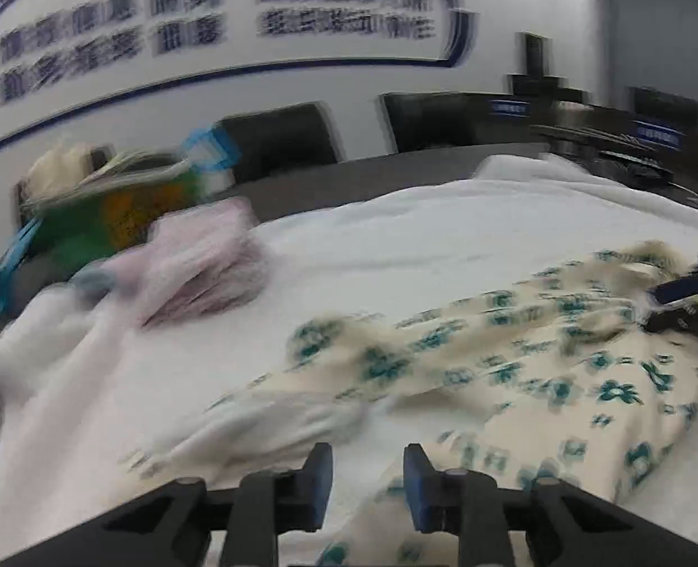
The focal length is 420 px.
which one is more distant the white cloth-covered table at [402, 241] or the folded pink garment at [200, 280]
Answer in a sentence. Answer: Seen from the camera, of the white cloth-covered table at [402, 241] and the folded pink garment at [200, 280] the further one is the white cloth-covered table.
distance from camera to pixel [137, 117] (inches)? No need to be exact. Answer in a sentence. Answer: As far as I can tell, pixel [137, 117] is 82 in from the camera.
Please verify whether the lens is less than 8 in from pixel [89, 347]. Answer: No.
I want the one farther from the camera, pixel [657, 50] or pixel [608, 47]. Answer in a sentence. Answer: In this photo, of pixel [657, 50] and pixel [608, 47], the more distant one is pixel [608, 47].
Which is at a greater distance from the camera, pixel [565, 170] or pixel [465, 174]? Answer in a sentence. Answer: Depth comparison of pixel [565, 170] and pixel [465, 174]: the farther is pixel [465, 174].
Give the 3D distance separating the white cloth-covered table at [402, 241] and the folded pink garment at [200, 280]. (Unit: inches) No need to be exact. Answer in a sentence. Answer: The white cloth-covered table at [402, 241] and the folded pink garment at [200, 280] sit about 10 in from each other.
